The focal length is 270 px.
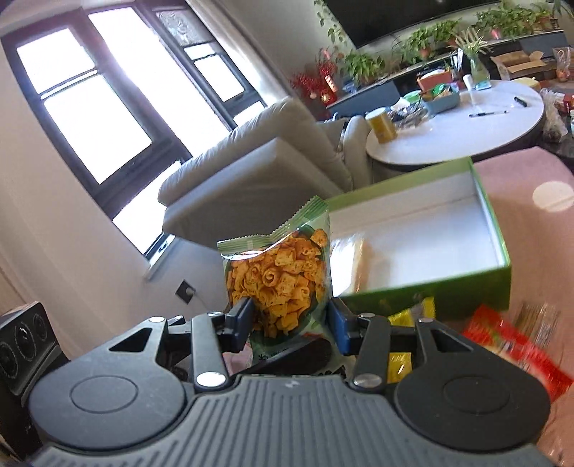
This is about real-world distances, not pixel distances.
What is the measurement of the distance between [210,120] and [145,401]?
6.701ft

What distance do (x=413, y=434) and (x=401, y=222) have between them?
38.8 cm

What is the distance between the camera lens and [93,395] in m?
0.04

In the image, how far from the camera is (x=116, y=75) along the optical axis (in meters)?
1.10

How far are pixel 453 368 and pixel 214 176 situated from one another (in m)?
0.71

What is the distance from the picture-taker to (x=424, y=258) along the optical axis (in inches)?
12.35

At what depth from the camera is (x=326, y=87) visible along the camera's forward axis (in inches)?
85.11

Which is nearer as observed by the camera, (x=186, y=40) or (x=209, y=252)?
(x=209, y=252)

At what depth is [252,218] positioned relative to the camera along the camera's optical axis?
2.514ft

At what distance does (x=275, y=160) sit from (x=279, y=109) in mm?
158

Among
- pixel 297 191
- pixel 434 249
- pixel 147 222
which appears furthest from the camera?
pixel 147 222

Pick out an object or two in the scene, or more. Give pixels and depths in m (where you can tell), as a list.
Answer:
- box (423, 287): 0.210 m
- red bag (517, 356)

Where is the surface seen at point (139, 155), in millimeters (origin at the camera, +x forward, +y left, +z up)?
(1203, 804, 444)

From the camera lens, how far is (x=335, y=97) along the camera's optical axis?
2200 mm

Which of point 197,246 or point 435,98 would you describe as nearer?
point 435,98

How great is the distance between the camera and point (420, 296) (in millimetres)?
218

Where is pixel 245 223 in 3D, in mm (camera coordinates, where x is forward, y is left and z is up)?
(790, 133, 44)

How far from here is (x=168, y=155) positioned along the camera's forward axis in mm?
1363
